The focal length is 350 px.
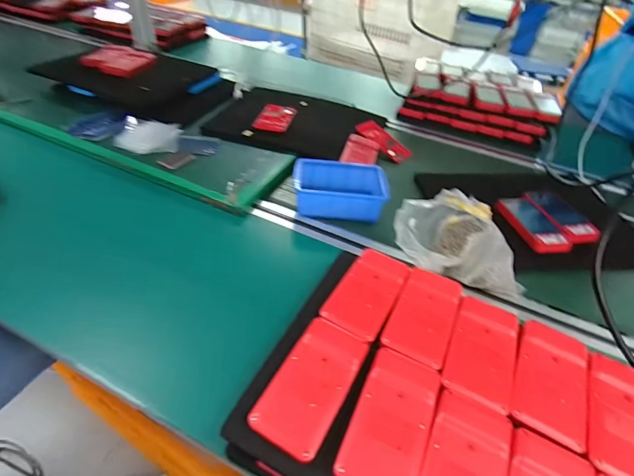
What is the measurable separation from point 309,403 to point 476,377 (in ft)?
0.528

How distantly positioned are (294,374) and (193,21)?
1.351 meters

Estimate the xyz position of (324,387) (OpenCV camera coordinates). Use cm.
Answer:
(0.7, 13.3, 31.6)

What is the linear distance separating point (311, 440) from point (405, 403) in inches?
3.44

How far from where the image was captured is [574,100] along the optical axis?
3.301 ft

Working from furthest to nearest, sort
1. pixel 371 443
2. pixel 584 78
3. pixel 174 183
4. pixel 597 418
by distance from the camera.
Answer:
1. pixel 584 78
2. pixel 174 183
3. pixel 597 418
4. pixel 371 443

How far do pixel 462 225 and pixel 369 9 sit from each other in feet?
5.583

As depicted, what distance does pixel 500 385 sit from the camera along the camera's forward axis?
331mm

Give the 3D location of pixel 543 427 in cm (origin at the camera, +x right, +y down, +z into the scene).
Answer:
(19.7, 16.4, 30.8)

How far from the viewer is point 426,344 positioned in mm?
356

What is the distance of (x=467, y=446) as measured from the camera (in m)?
0.290

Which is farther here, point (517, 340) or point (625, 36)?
point (625, 36)

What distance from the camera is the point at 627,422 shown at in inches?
12.47

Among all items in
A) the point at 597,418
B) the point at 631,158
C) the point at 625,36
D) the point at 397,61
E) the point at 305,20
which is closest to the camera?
the point at 597,418

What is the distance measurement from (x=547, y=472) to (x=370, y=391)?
0.149m

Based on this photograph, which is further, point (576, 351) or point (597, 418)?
point (576, 351)

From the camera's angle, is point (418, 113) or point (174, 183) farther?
point (418, 113)

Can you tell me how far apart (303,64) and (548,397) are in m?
1.490

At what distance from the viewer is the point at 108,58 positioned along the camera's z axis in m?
0.817

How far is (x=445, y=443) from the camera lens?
292mm

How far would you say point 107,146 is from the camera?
63.6 cm

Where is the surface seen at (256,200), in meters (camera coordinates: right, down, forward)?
(-0.101, -0.062, 0.588)

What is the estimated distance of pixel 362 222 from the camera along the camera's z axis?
598 millimetres
